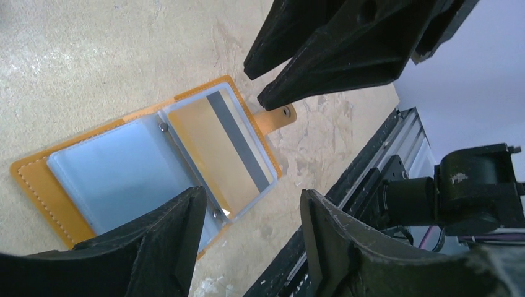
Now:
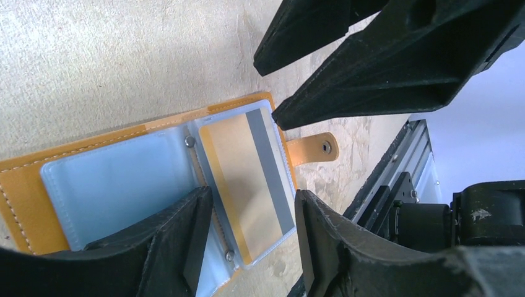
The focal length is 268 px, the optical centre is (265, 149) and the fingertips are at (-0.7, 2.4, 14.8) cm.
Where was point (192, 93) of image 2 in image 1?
[176, 86]
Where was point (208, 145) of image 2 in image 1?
[178, 127]
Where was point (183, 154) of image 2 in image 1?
[161, 138]
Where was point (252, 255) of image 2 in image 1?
[234, 210]
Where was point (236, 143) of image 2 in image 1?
[204, 123]
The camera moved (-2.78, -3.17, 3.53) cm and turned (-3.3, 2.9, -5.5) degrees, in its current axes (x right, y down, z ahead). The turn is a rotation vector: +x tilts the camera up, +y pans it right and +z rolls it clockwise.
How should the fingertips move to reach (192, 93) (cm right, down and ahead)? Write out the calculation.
In image 1: (176, 86)
Lens distortion: small
With the camera's turn undone = (176, 86) rotated by (3.3, -2.9, 5.5) degrees = (167, 59)
Parallax in y = 59 - 93 = -34 px
Pixels from centre = 59 - 149 = -90 px
Depth = (focal length * move down - pixels from centre * move ahead) / parallax = (268 * (-3.17) - (-90) * 3.53) / (-34) = (-849.56 - (-317.7)) / (-34) = -531.86 / (-34) = 15.6 cm
Right of the camera = (x - centre x) * depth / focal length = (192 - 265) * 15.6 / 268 = -4.2 cm
Down from the camera = (y - centre y) * depth / focal length = (93 - 149) * 15.6 / 268 = -3.3 cm
Offset = (right, down, depth) - fingertips = (-4.2, -3.3, 15.6) - (-0.7, 2.4, 14.8) = (-3.5, -5.7, 0.8) cm
Between the fingers? no
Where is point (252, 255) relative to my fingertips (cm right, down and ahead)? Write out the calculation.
In image 1: (234, 210)
Lens distortion: small
With the camera's turn undone = (234, 210) rotated by (3.3, -2.9, 5.5) degrees = (216, 191)
Parallax in y = 191 - 255 = -64 px
Pixels from centre = 191 - 149 = 42 px
Depth = (focal length * move down - pixels from centre * move ahead) / parallax = (268 * (-3.17) - 42 * 3.53) / (-64) = (-849.56 - 148.26) / (-64) = -997.82 / (-64) = 15.6 cm
Right of the camera = (x - centre x) * depth / focal length = (252 - 265) * 15.6 / 268 = -0.8 cm
Down from the camera = (y - centre y) * depth / focal length = (255 - 149) * 15.6 / 268 = 6.2 cm
Offset = (right, down, depth) - fingertips = (-0.8, 6.2, 15.6) - (-0.7, 2.4, 14.8) = (-0.1, 3.8, 0.8) cm
Between the fingers? no
